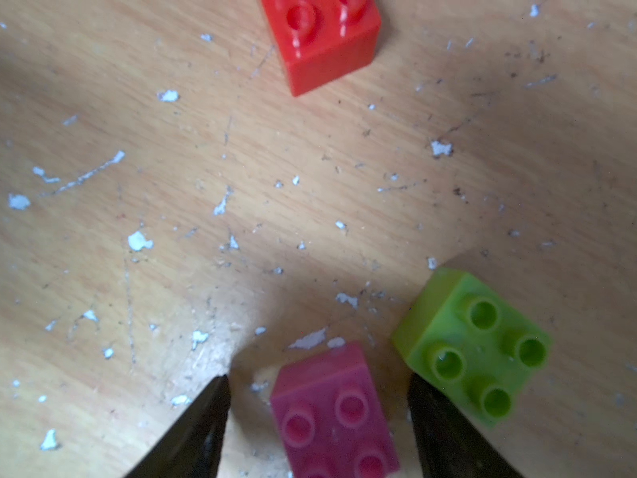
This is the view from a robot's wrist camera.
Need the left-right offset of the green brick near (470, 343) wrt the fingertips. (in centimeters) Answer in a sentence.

I need to move sideways to line up with the green brick near (470, 343), and the move is 4.7 cm to the right.

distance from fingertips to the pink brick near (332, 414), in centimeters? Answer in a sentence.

The pink brick near (332, 414) sits 1.7 cm from the gripper's fingertips.

